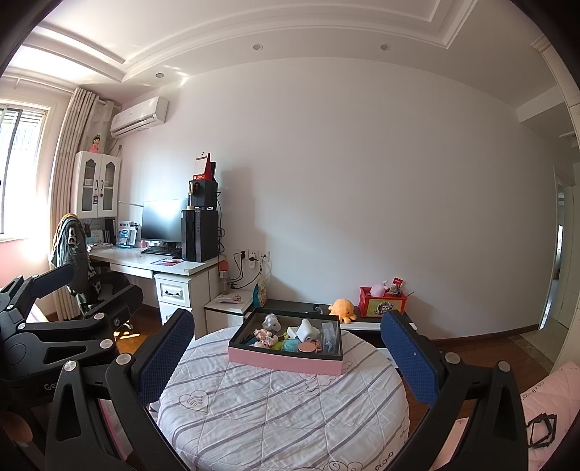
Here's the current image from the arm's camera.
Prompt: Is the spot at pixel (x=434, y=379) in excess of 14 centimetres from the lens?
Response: No.

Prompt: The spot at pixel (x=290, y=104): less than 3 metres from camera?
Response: Yes.

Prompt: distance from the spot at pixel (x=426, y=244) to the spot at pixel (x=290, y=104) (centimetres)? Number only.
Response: 160.3

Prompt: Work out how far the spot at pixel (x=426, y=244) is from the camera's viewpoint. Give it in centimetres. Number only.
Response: 154.0

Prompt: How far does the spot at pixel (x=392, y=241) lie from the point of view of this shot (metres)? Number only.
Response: 1.588

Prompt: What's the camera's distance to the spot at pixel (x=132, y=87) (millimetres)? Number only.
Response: 1595

